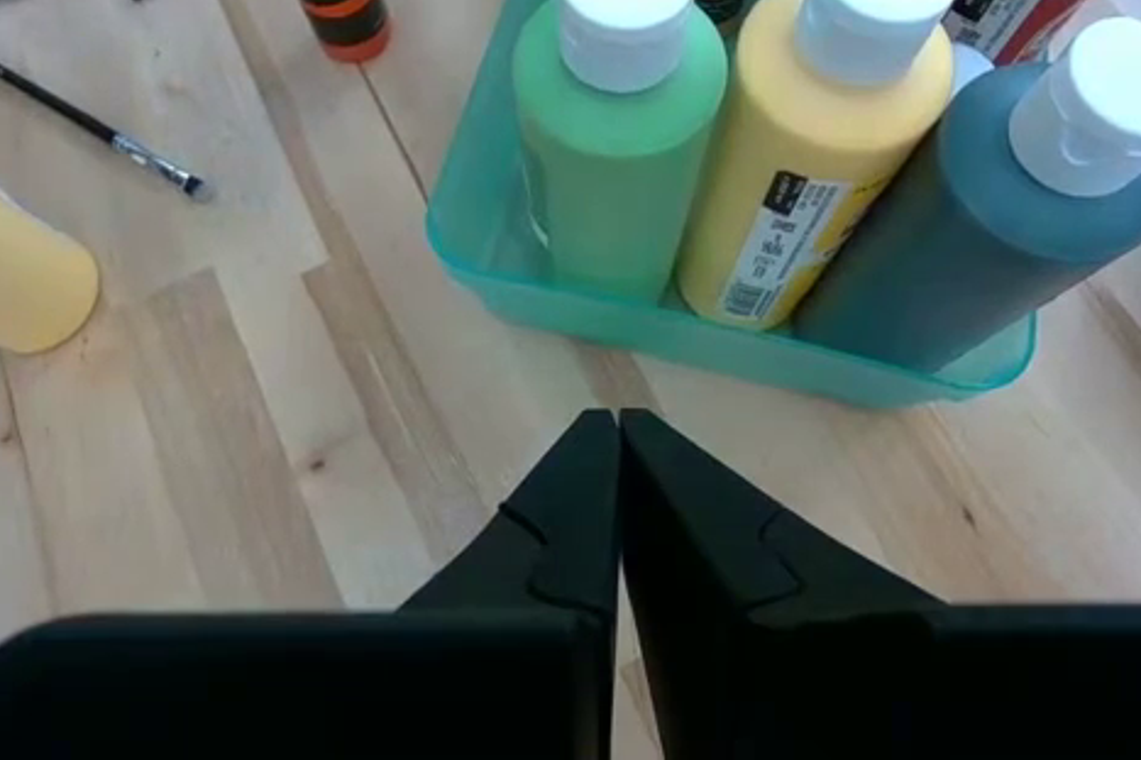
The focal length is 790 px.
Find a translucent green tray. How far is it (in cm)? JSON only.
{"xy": [480, 230], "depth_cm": 30.0}
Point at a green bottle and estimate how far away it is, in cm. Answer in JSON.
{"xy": [621, 59], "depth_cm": 15.8}
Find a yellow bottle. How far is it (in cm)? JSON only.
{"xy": [844, 62], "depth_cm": 16.4}
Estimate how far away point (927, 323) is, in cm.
21.4
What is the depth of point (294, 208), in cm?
32.3
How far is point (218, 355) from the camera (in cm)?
30.3
